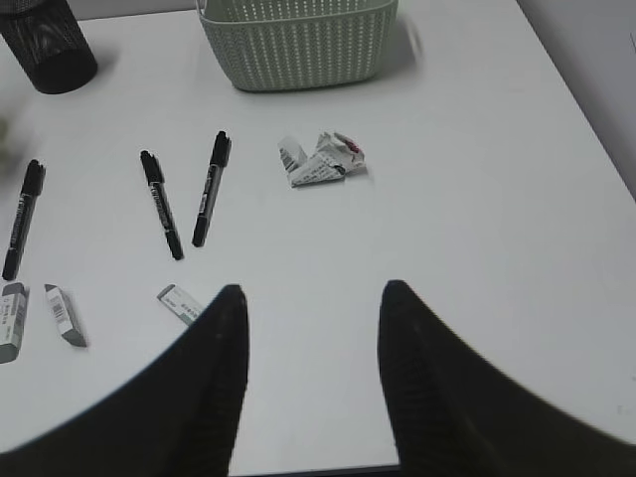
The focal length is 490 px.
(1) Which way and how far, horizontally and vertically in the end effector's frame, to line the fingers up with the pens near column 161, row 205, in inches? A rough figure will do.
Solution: 5 in to the left / 4 in down
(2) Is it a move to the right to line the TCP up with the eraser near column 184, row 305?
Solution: no
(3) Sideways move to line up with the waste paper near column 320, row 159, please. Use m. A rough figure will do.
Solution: 0.01 m to the right
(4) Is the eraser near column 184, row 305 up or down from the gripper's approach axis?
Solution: down
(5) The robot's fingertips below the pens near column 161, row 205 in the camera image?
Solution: yes
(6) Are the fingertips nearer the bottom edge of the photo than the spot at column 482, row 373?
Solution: no
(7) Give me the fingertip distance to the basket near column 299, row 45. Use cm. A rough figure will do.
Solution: 41 cm
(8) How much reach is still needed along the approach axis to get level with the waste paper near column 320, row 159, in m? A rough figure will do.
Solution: 0.32 m
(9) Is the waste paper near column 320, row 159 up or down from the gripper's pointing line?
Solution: down
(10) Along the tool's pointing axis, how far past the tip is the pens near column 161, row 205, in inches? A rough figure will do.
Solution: 12 in
